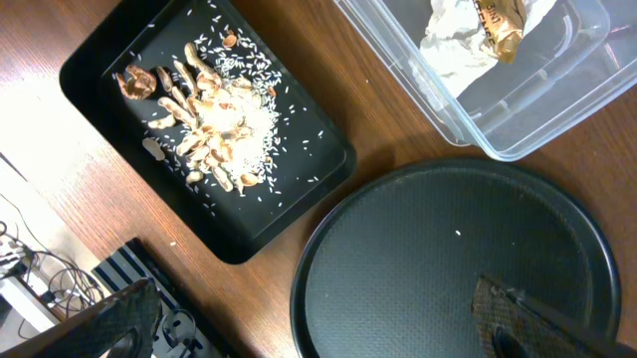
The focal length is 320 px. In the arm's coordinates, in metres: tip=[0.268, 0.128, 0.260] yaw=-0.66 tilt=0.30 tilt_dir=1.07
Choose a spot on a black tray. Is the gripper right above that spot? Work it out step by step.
Black tray: pixel (235, 227)
Spot straight below the gripper: (329, 172)
Offset right in the picture ≈ -0.110 m
Offset up in the picture ≈ -0.068 m
Picture right, in the arm's axes = (cos(yaw), sin(yaw)) = (cos(-0.66), sin(-0.66)) = (0.790, -0.613)
Picture up, in the arm's axes = (-sin(yaw), cos(yaw)) = (0.613, 0.790)
Move = offset right × picture right + offset up × picture up = -0.110 × (0.790, -0.613) + (-0.068) × (0.613, 0.790) = (-0.129, 0.014) m
Target = tip + move = (0.268, 0.128) + (-0.129, 0.014) = (0.139, 0.142) m
Distance to move = √((-0.129)² + 0.014²) = 0.130 m
Lined up (within 0.02 m)? 0.130 ≥ 0.02, so no
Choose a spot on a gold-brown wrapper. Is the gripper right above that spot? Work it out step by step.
Gold-brown wrapper: pixel (505, 26)
Spot straight below the gripper: (329, 172)
Offset right in the picture ≈ 0.153 m
Offset up in the picture ≈ 0.140 m
Picture right, in the arm's axes = (cos(yaw), sin(yaw)) = (cos(-0.66), sin(-0.66)) = (0.790, -0.613)
Picture up, in the arm's axes = (-sin(yaw), cos(yaw)) = (0.613, 0.790)
Move = offset right × picture right + offset up × picture up = 0.153 × (0.790, -0.613) + 0.140 × (0.613, 0.790) = (0.207, 0.017) m
Target = tip + move = (0.268, 0.128) + (0.207, 0.017) = (0.475, 0.145) m
Distance to move = √(0.207² + 0.017²) = 0.208 m
Lined up (within 0.02 m)? 0.208 ≥ 0.02, so no
